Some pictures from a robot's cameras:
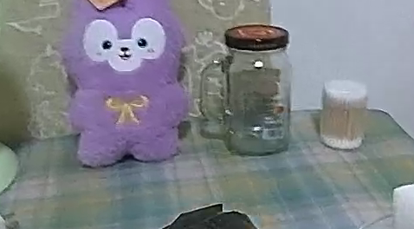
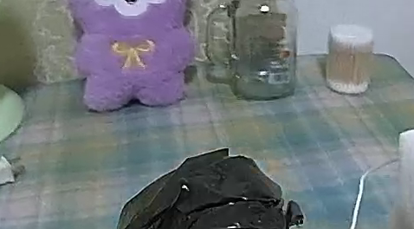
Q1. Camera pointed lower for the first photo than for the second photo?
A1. no

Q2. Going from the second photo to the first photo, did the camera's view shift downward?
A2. no

